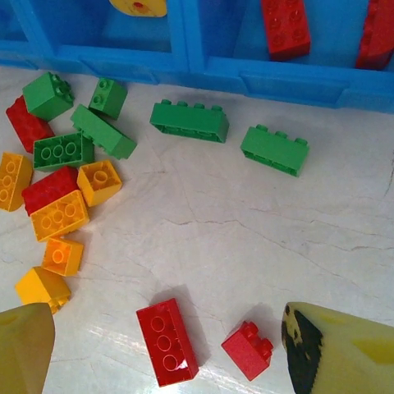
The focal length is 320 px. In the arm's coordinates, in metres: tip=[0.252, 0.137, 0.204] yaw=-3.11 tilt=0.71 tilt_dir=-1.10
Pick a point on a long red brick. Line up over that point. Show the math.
Long red brick: pixel (166, 340)
Where the gripper would land: (245, 276)
Offset right in the picture ~ -0.066 m
Offset up in the picture ~ -0.053 m
Picture right, in the arm's axes = (cos(yaw), sin(yaw)) = (cos(-3.11), sin(-3.11)) = (-1.000, -0.032)
Picture up, in the arm's axes = (-sin(yaw), cos(yaw)) = (0.032, -1.000)
Move = offset right * picture right + offset up * picture up = -0.066 * (-1.000, -0.032) + (-0.053) * (0.032, -1.000) = (0.064, 0.055) m
Target = tip + move = (0.252, 0.137) + (0.064, 0.055) = (0.316, 0.192) m
Length of the move = sqrt(0.064**2 + 0.055**2) = 0.084 m
Already lined up (within 0.02 m)? 0.084 >= 0.02, so no
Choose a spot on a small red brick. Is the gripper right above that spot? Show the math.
Small red brick: pixel (248, 350)
Where the gripper would land: (245, 276)
Offset right in the picture ~ 0.002 m
Offset up in the picture ~ -0.052 m
Picture right, in the arm's axes = (cos(yaw), sin(yaw)) = (cos(-3.11), sin(-3.11)) = (-1.000, -0.032)
Picture up, in the arm's axes = (-sin(yaw), cos(yaw)) = (0.032, -1.000)
Move = offset right * picture right + offset up * picture up = 0.002 * (-1.000, -0.032) + (-0.052) * (0.032, -1.000) = (-0.004, 0.052) m
Target = tip + move = (0.252, 0.137) + (-0.004, 0.052) = (0.248, 0.189) m
Length of the move = sqrt((-0.004)**2 + 0.052**2) = 0.052 m
Lined up (within 0.02 m)? 0.052 >= 0.02, so no
